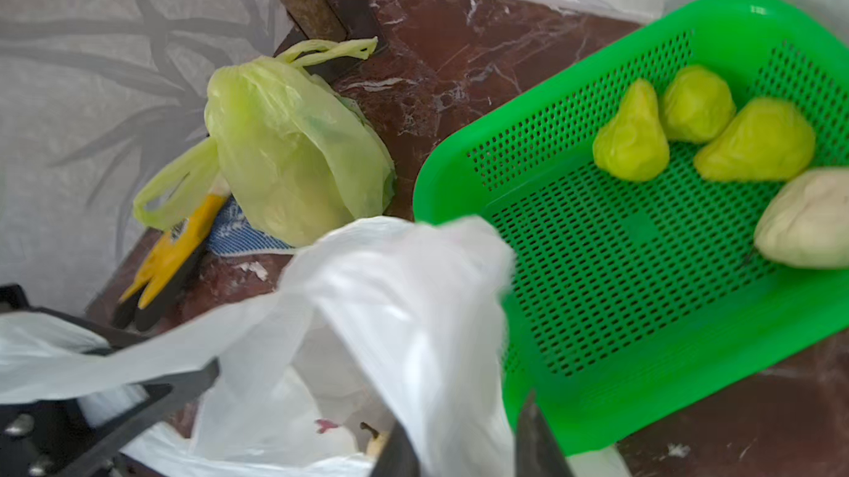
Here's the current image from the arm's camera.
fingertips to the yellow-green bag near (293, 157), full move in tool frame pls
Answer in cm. Left: 17.8 centimetres / down: 7.6 centimetres / forward: 32.0 centimetres.
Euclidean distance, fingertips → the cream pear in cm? 35.2 centimetres.
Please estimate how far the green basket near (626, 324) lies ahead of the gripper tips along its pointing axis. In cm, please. 22.7 centimetres.
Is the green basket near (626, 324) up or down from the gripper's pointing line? Down.
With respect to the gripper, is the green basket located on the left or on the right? Right.
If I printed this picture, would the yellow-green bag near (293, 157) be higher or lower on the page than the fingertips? Higher.
